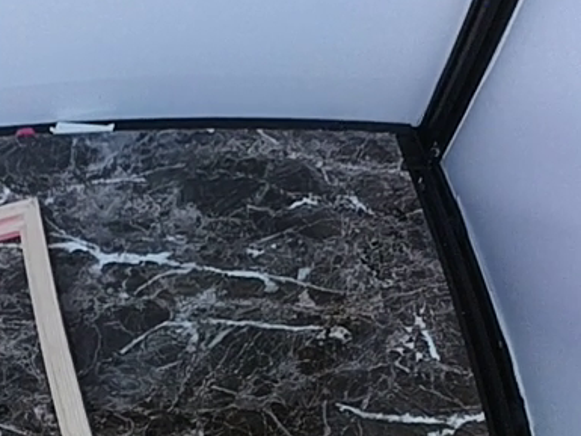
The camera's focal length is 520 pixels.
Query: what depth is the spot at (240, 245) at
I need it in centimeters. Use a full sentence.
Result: Measured from the camera, the spot at (240, 245) is 40.9 cm away.
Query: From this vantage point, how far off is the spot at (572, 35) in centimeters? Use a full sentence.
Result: The spot at (572, 35) appears at a camera distance of 36.3 cm.
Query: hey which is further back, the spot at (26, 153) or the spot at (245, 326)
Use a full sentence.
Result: In terms of distance to the camera, between the spot at (26, 153) and the spot at (245, 326) the larger belongs to the spot at (26, 153).
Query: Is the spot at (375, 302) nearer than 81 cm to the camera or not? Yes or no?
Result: Yes.
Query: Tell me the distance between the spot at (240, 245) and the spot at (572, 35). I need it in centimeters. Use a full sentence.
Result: The real-world distance between the spot at (240, 245) and the spot at (572, 35) is approximately 32.3 cm.
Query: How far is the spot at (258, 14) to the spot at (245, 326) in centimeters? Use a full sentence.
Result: The estimated distance from the spot at (245, 326) to the spot at (258, 14) is 26.4 cm.
